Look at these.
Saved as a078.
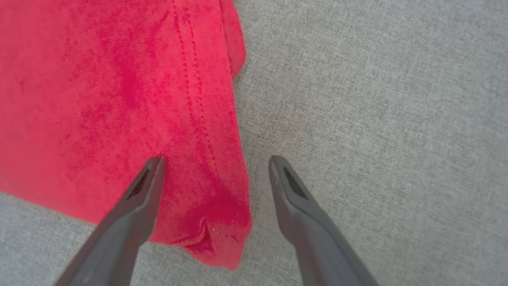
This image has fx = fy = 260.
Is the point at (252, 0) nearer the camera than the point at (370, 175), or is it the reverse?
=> The point at (370, 175).
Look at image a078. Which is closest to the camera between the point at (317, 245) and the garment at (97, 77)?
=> The point at (317, 245).
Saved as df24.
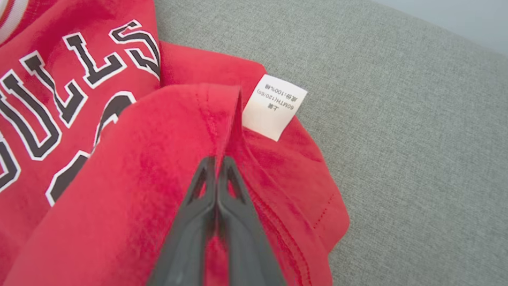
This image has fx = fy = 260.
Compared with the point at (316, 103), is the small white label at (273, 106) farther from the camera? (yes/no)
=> No.
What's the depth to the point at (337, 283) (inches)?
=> 5.4 inches.
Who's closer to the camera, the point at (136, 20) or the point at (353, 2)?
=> The point at (136, 20).
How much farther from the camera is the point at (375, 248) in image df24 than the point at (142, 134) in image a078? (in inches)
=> 0.9 inches.
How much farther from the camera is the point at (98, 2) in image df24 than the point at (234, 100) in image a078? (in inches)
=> 1.9 inches.
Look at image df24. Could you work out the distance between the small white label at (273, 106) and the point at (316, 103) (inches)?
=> 2.1 inches.
